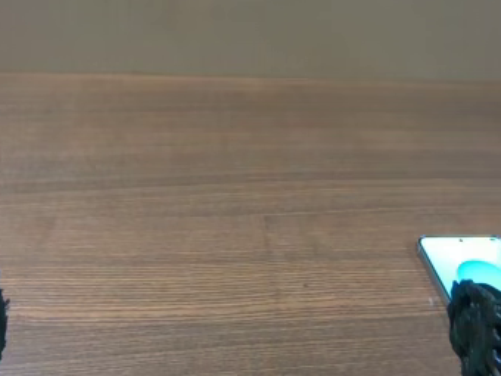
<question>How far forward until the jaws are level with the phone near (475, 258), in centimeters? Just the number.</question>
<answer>21</answer>
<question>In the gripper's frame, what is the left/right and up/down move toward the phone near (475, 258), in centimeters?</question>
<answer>18 right, then 16 down</answer>
